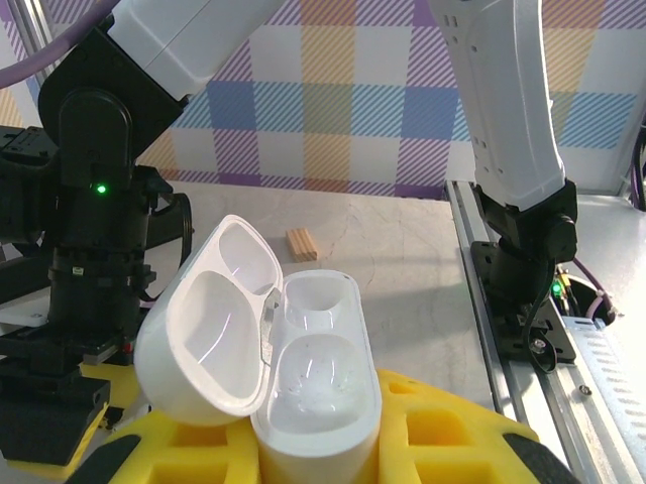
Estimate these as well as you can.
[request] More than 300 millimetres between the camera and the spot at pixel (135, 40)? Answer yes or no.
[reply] no
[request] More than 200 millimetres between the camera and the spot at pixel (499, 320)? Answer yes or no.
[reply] yes
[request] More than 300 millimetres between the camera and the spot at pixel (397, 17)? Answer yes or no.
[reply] yes
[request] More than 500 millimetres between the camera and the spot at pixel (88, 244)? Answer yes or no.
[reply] no
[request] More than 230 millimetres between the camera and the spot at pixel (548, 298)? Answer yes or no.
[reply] yes
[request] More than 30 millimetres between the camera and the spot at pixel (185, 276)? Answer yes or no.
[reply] yes
